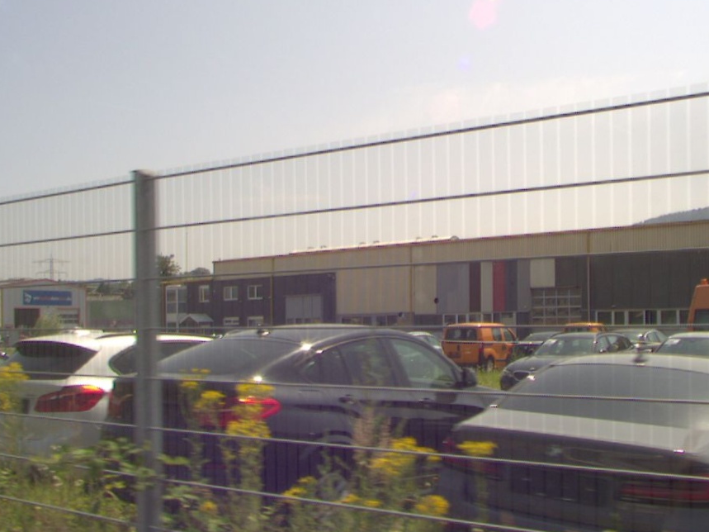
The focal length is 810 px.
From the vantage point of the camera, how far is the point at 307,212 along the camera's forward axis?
2.91 metres

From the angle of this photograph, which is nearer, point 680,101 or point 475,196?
point 680,101

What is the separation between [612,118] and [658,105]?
0.29m

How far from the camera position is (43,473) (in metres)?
6.95

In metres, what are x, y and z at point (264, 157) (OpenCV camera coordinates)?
(-0.34, -0.39, 3.06)

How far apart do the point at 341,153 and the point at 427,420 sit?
92 cm

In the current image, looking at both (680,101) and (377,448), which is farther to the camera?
(377,448)

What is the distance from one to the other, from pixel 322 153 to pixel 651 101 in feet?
3.61

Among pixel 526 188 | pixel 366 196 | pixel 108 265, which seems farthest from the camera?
pixel 108 265

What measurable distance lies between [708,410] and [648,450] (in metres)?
1.83

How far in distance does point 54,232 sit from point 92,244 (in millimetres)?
259

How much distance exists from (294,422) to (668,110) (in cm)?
159

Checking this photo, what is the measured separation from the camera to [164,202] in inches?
132

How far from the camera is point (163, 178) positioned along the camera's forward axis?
131 inches

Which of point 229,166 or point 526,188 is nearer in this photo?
point 526,188

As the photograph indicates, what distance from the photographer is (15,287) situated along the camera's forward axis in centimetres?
379

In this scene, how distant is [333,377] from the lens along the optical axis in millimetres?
2833

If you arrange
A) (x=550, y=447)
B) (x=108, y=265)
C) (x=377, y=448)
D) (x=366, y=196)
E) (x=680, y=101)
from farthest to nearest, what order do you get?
(x=377, y=448)
(x=550, y=447)
(x=108, y=265)
(x=366, y=196)
(x=680, y=101)

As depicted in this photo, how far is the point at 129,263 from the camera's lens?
3.40 m

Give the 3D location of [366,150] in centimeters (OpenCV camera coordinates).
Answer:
(4, -37, 279)

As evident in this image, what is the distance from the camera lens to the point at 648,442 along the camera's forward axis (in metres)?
3.87

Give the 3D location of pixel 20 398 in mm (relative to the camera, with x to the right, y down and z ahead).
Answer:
(-1794, 686, 4304)

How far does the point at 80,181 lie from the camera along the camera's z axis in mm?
3480
